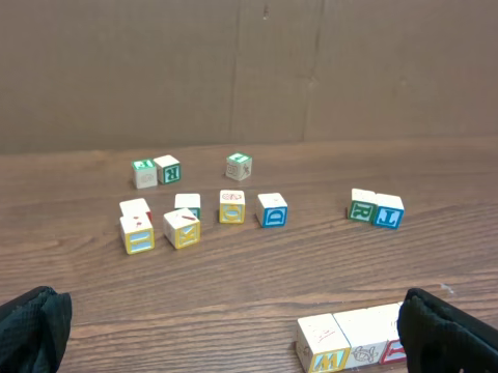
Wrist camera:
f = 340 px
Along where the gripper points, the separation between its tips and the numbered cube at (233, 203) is 0.288 meters.
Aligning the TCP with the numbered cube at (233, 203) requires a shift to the right.
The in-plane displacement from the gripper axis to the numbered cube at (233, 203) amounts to 0.014 meters right and 0.125 meters down.
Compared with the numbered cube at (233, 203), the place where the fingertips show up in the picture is lower.
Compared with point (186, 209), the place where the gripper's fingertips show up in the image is lower.
